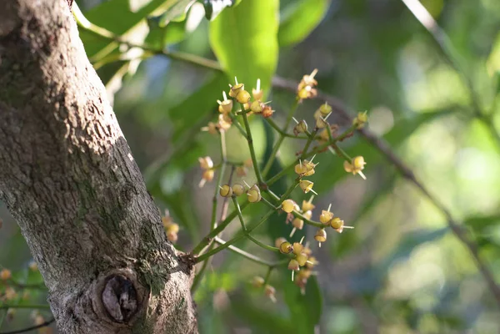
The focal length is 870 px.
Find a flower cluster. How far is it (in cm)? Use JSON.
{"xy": [264, 184], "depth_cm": 30.6}
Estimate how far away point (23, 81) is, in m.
0.25
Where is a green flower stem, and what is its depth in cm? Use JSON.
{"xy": [247, 230], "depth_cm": 29.5}
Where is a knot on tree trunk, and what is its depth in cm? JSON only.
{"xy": [120, 298], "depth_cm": 27.2}
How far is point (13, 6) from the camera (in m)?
0.24
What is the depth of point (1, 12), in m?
0.24
